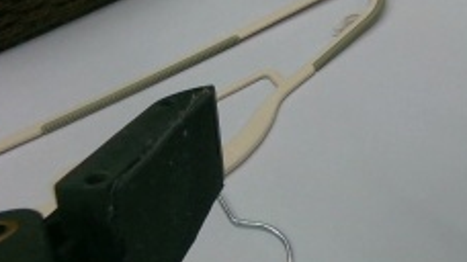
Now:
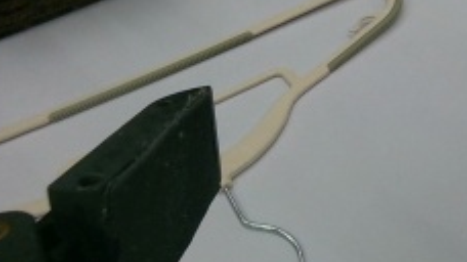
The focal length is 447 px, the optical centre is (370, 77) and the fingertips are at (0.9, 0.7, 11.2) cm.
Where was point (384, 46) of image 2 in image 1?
[368, 43]
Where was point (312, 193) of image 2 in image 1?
[299, 189]
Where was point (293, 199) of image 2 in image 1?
[281, 196]
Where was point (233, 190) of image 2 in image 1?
[223, 190]
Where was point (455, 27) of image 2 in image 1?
[439, 21]
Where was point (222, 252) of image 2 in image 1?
[211, 250]
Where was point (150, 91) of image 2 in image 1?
[142, 97]
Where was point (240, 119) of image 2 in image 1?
[229, 121]
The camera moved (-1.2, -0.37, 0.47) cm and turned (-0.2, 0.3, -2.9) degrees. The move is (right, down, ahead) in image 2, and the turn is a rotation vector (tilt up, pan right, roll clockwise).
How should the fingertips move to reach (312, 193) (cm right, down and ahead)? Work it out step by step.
Same point in image 1: (299, 189)
Lens distortion: small
With the camera's turn undone = (299, 189) rotated by (0.2, -0.3, 2.9) degrees = (291, 184)
Shift in x = 291 - 312 = -21 px
Pixels from centre = 291 - 370 = -79 px
Depth = (focal length * move right - pixels from centre * move ahead) / shift = (447 * (-1.2) - (-79) * 0.47) / (-21) = (-536.4 - (-37.13)) / (-21) = -499.27 / (-21) = 23.8 cm
Right of the camera = (x - centre x) * depth / focal length = (312 - 370) * 23.8 / 447 = -3.1 cm
Down from the camera = (y - centre y) * depth / focal length = (193 - 77) * 23.8 / 447 = 6.2 cm
From the fingertips = (right, down, depth) - fingertips = (-3.1, 6.2, 23.8) - (0.9, 0.7, 11.2) = (-4.0, 5.5, 12.6) cm
Between the fingers? no
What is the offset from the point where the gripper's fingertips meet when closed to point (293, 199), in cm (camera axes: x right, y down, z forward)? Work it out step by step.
Same point in image 1: (281, 196)
Lens distortion: small
With the camera's turn undone = (281, 196) rotated by (0.2, -0.3, 2.9) degrees = (273, 190)
Shift in x = 273 - 293 = -20 px
Pixels from centre = 273 - 370 = -97 px
Depth = (focal length * move right - pixels from centre * move ahead) / shift = (447 * (-1.2) - (-97) * 0.47) / (-20) = (-536.4 - (-45.59)) / (-20) = -490.81 / (-20) = 24.5 cm
Right of the camera = (x - centre x) * depth / focal length = (293 - 370) * 24.5 / 447 = -4.2 cm
Down from the camera = (y - centre y) * depth / focal length = (199 - 77) * 24.5 / 447 = 6.7 cm
From the fingertips = (right, down, depth) - fingertips = (-4.2, 6.7, 24.5) - (0.9, 0.7, 11.2) = (-5.1, 6.0, 13.3) cm
Between the fingers? no
